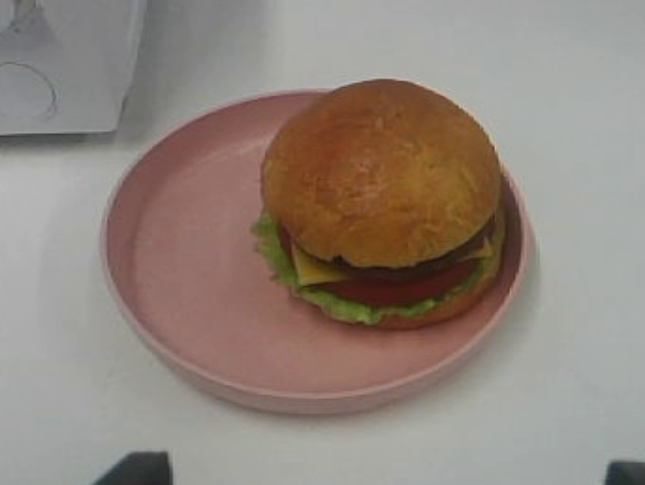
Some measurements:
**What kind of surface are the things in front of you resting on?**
A plain white surface

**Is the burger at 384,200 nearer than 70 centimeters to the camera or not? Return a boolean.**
true

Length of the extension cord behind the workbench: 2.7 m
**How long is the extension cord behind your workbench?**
2.7 m

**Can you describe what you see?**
A burger with lettuce, tomato and cheese sits on the right side of a round pink plate on a white surface, with part of a pale grey object at the top left.

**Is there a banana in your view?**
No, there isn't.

